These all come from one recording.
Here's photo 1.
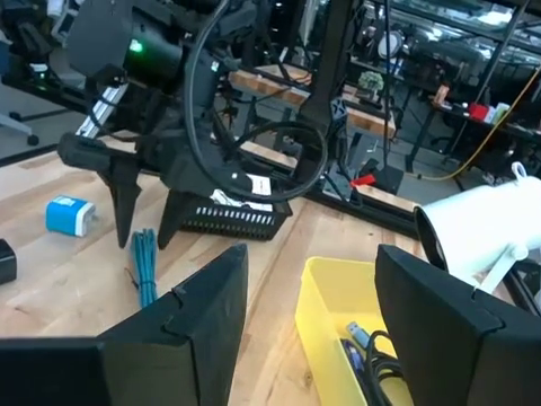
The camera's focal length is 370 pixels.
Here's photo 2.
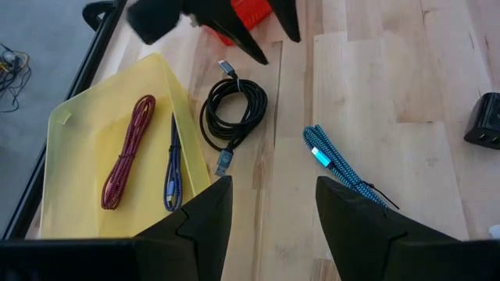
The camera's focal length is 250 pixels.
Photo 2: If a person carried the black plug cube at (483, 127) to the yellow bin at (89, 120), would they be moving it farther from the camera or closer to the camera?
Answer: Farther
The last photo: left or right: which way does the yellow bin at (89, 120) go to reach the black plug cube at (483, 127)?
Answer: Right
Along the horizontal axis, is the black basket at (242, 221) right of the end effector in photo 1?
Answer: No
